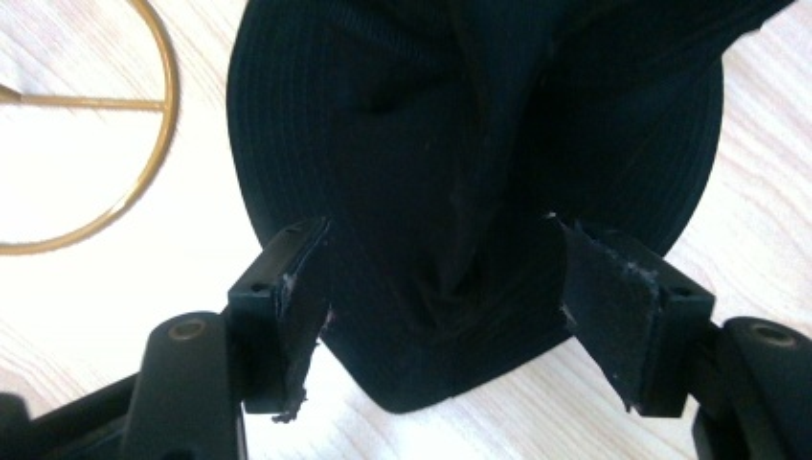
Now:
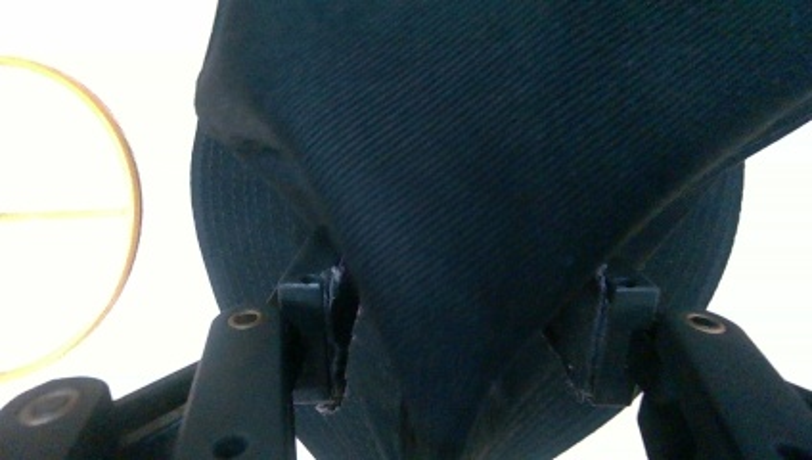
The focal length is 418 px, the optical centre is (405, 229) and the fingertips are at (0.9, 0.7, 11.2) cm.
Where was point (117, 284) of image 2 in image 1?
[139, 177]
